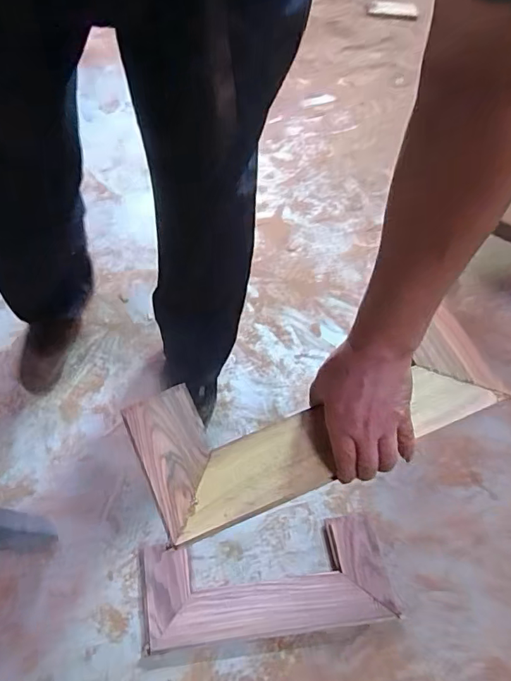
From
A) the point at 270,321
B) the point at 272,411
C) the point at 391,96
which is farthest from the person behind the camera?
the point at 391,96

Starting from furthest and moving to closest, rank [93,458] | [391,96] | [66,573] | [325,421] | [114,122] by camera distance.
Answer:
1. [391,96]
2. [114,122]
3. [93,458]
4. [66,573]
5. [325,421]

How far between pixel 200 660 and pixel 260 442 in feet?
1.437

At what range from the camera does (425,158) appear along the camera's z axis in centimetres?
33.7

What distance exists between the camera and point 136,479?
80.8 cm

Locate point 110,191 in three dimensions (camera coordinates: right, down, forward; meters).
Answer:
(-0.388, -0.392, 1.219)

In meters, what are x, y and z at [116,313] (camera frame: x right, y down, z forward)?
(-0.313, -0.060, 1.006)

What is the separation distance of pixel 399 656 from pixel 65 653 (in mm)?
517

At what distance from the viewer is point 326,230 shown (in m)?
1.230

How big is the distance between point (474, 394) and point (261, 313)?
58.8cm

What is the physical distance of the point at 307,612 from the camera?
74.4 cm

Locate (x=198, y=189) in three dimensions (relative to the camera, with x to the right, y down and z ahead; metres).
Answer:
(-0.075, -0.187, 0.590)

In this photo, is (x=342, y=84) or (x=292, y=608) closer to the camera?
(x=292, y=608)

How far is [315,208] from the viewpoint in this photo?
4.179 ft

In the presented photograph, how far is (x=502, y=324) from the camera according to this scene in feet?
3.950

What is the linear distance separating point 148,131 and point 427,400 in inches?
18.37

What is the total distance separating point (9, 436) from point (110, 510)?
0.246 meters

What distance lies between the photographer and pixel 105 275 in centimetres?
105.5

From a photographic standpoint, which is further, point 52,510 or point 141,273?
point 141,273

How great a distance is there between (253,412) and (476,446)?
0.443 m

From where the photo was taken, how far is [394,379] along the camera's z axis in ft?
1.484

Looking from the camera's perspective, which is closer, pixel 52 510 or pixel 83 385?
pixel 52 510

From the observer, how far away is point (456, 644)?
74.8cm
